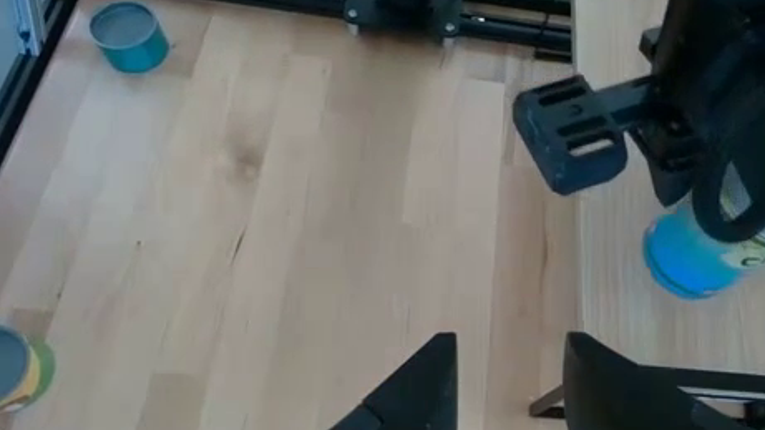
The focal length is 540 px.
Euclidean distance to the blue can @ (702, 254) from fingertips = 256 millimeters
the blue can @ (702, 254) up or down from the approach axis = down
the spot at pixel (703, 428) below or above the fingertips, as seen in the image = below
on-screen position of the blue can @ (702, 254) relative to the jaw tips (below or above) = above
